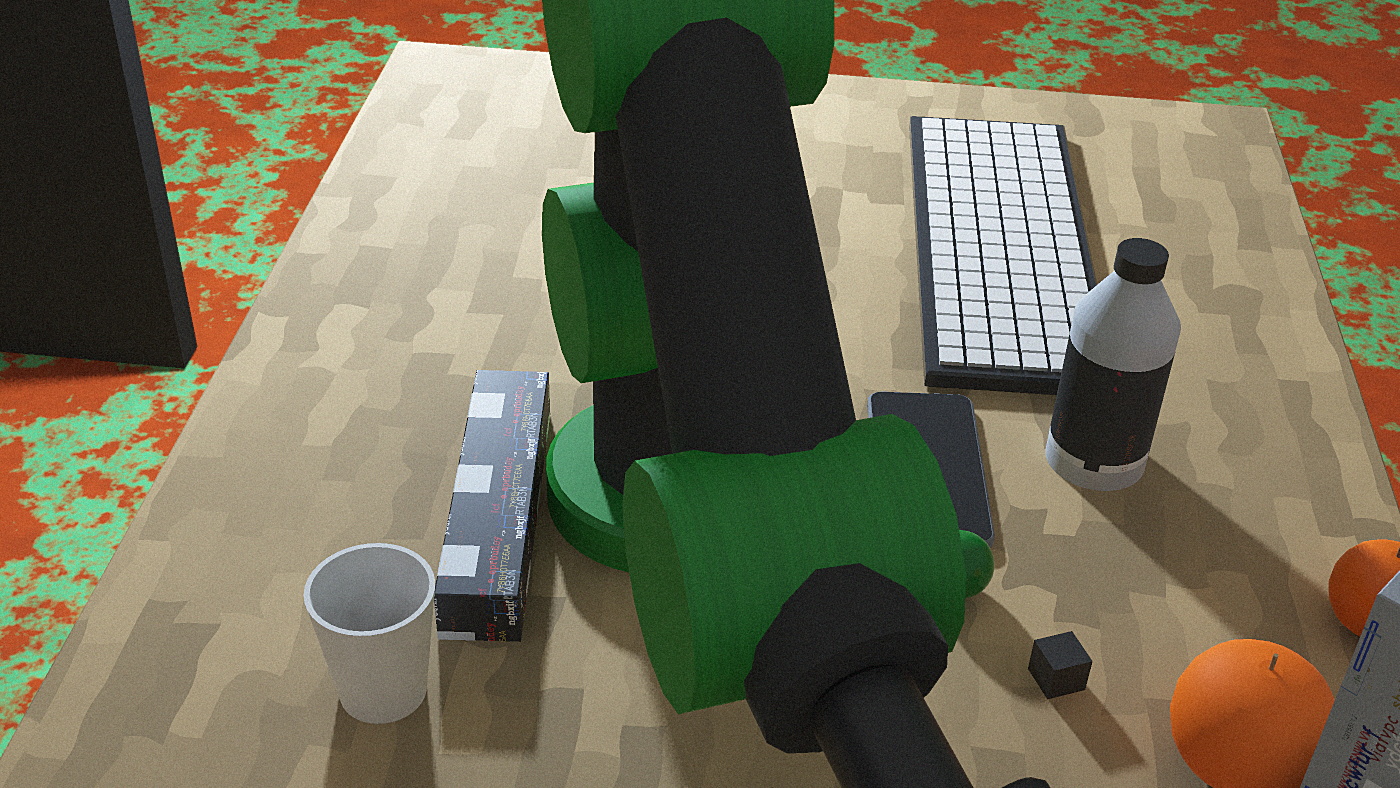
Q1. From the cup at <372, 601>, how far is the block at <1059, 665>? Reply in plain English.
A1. Between the cup at <372, 601> and the block at <1059, 665>, the distance is 14.8 in.

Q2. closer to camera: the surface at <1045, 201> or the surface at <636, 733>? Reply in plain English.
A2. Weighing the surface at <1045, 201> against the surface at <636, 733> for camera distance, the nearer is the surface at <636, 733>.

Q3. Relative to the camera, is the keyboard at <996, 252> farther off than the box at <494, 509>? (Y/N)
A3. Y.

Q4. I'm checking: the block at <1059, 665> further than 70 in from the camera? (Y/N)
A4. N.

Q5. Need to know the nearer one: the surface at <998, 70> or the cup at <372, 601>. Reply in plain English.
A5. Of the surface at <998, 70> and the cup at <372, 601>, the camera is closer to the cup at <372, 601>.

